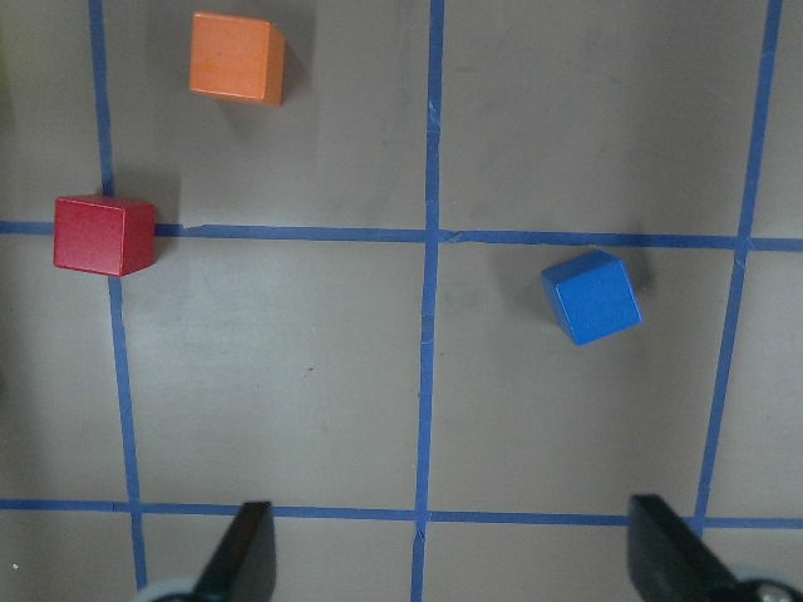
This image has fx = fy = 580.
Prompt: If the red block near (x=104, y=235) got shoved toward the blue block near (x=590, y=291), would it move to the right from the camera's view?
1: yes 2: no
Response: 1

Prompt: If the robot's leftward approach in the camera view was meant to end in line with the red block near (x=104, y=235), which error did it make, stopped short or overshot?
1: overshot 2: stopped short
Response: 2

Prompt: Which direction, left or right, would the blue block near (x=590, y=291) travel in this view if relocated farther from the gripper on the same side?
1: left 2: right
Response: 2

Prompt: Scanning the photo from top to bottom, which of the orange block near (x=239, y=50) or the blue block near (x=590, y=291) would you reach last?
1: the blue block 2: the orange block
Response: 1

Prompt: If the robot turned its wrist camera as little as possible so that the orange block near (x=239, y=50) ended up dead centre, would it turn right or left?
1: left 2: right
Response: 1

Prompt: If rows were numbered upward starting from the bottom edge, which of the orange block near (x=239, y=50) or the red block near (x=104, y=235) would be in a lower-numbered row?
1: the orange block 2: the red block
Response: 2

